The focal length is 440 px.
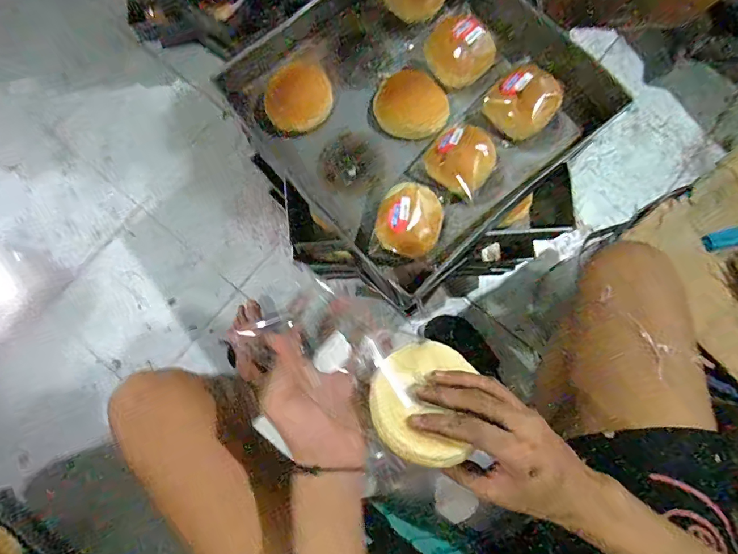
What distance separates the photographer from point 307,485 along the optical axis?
1.141 feet

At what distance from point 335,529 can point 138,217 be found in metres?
0.924

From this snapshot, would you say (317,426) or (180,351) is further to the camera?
(180,351)

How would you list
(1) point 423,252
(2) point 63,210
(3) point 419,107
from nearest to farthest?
(1) point 423,252, (3) point 419,107, (2) point 63,210

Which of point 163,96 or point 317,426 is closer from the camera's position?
point 317,426

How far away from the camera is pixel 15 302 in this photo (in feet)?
2.976

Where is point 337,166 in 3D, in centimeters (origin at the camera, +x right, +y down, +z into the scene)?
(-4.8, -16.3, 64.5)

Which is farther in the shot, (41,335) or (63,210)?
(63,210)

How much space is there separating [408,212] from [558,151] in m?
0.252

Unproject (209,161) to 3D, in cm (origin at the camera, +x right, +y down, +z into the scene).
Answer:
(-38.7, -27.8, 103.5)

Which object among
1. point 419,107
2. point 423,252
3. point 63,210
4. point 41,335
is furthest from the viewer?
point 63,210

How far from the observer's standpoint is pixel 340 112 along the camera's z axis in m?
0.653

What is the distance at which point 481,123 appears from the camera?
648 mm

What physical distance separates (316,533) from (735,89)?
4.614 ft

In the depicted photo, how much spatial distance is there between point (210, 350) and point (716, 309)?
893mm

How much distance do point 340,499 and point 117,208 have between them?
95.3 cm

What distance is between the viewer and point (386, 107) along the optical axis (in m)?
0.655

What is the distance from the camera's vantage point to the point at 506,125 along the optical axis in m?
0.641

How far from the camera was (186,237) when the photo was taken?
1.013 meters

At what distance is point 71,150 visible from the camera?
3.520 feet

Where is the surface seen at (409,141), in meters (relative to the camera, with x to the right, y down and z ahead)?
(0.058, -0.200, 0.656)

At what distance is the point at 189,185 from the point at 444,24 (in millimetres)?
674

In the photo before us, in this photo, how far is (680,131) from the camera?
111.6 cm
